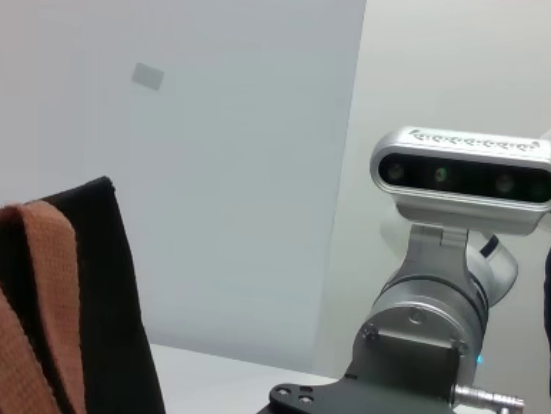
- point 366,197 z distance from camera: 69.7 inches
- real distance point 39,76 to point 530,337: 49.4 inches
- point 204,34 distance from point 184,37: 0.8 inches
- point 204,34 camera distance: 33.8 inches
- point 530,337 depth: 70.9 inches
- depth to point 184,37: 33.9 inches
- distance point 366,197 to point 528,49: 16.2 inches
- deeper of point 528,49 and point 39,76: point 528,49
